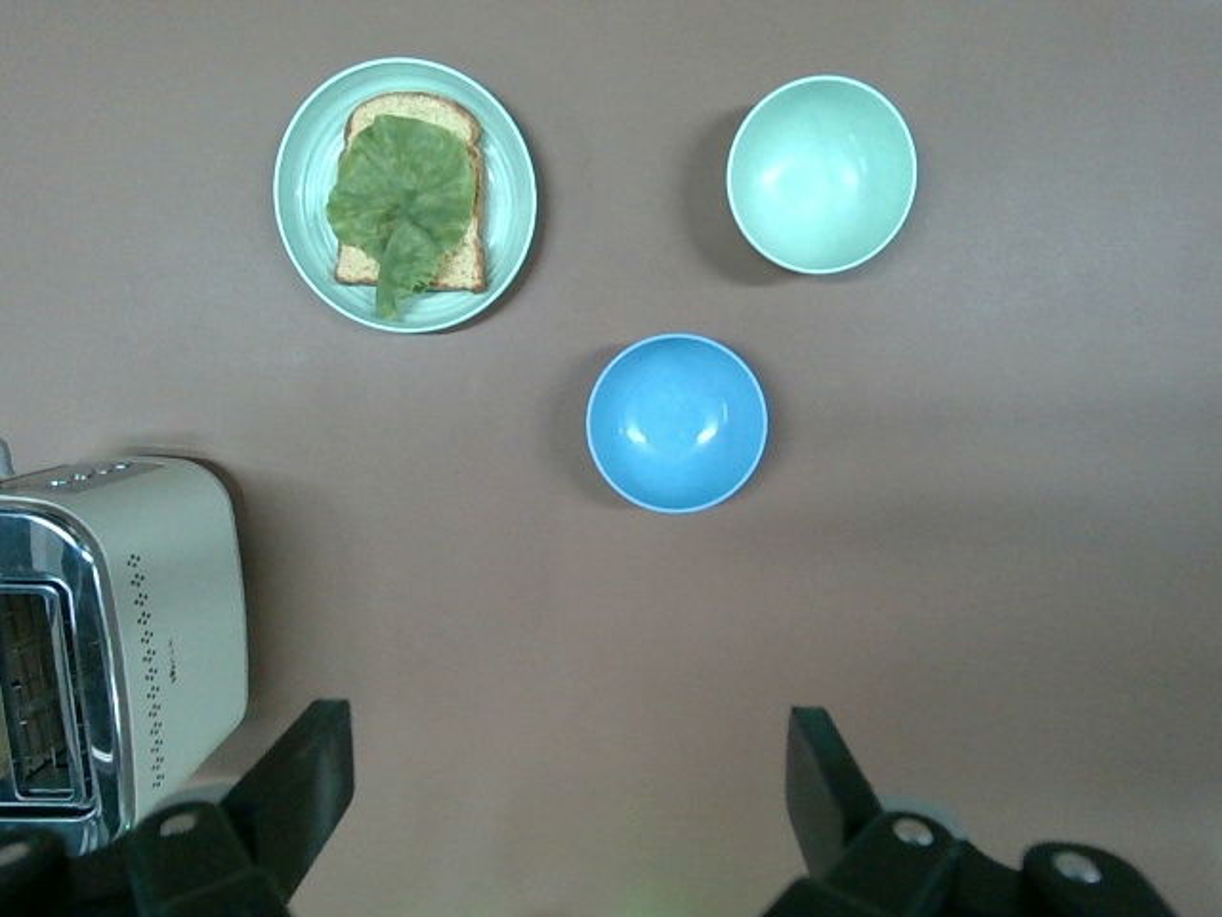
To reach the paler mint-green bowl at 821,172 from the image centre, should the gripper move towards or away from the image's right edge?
Towards.

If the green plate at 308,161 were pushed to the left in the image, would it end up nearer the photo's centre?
No.

